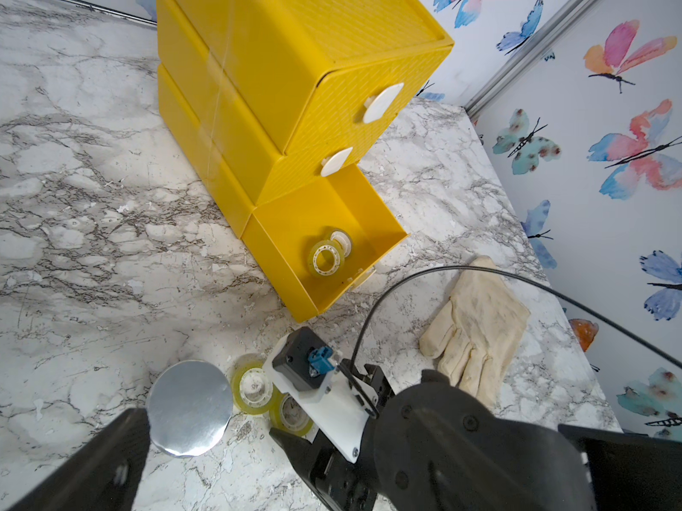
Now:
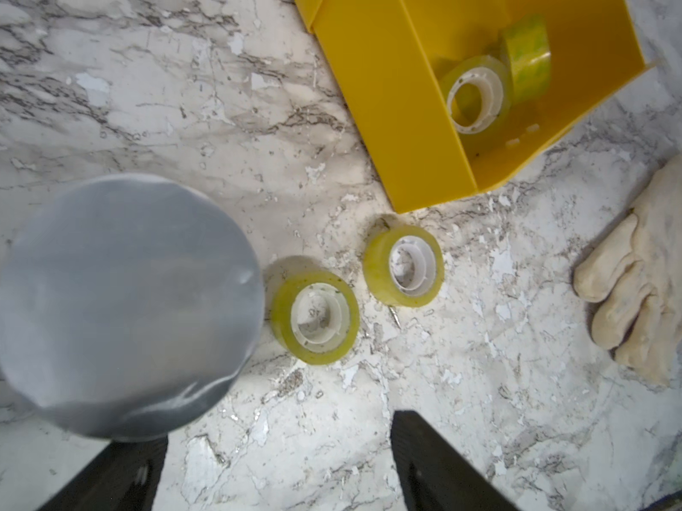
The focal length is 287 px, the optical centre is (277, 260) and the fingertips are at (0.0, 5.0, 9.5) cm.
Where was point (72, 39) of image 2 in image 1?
[126, 265]
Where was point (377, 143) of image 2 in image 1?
[278, 289]
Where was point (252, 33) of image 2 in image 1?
[211, 244]
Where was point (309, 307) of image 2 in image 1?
[251, 383]
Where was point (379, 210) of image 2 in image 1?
[288, 322]
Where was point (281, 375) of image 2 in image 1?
[238, 426]
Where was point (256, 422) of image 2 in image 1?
[224, 457]
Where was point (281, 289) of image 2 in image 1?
[234, 375]
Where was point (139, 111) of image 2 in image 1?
[157, 292]
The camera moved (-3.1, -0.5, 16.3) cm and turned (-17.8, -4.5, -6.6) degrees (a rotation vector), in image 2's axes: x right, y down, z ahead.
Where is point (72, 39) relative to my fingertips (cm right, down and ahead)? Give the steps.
In image 1: (126, 265)
Lens distortion: small, but non-square pixels can throw off triangulation
Depth ≈ 14.6 cm
Right of the camera ≈ -10.5 cm
Down from the camera ≈ -10.6 cm
From the fingertips = (right, down, depth) - fingertips = (-10.5, -10.6, 14.6) - (0.0, 5.0, 9.5) = (-10.5, -15.6, 5.1) cm
Is that point where the fingertips would close? no
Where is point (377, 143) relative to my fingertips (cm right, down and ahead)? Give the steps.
In image 1: (278, 289)
Lens distortion: small
Without the rotation = (278, 289) rotated by (17.8, 4.5, 6.6) degrees = (303, 200)
Disparity in x = 303 - 377 = -74 px
Pixels from centre = 303 - 277 = 26 px
Depth = (focal length * move right - pixels from centre * move ahead) / disparity = (287 * (-3.1) - 26 * 16.3) / (-74) = (-889.7 - 423.8) / (-74) = -1313.5 / (-74) = 17.8 cm
Right of the camera ≈ 6.2 cm
Down from the camera ≈ -6.8 cm
From the fingertips = (right, down, depth) - fingertips = (6.2, -6.8, 17.8) - (0.0, 5.0, 9.5) = (6.2, -11.8, 8.3) cm
Is that point where the fingertips would close? no
